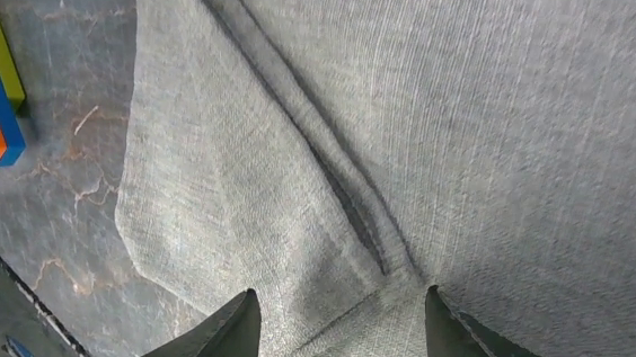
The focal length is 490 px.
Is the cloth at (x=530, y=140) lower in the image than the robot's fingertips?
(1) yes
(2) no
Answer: 2
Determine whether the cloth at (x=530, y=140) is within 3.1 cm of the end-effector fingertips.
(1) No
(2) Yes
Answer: 1
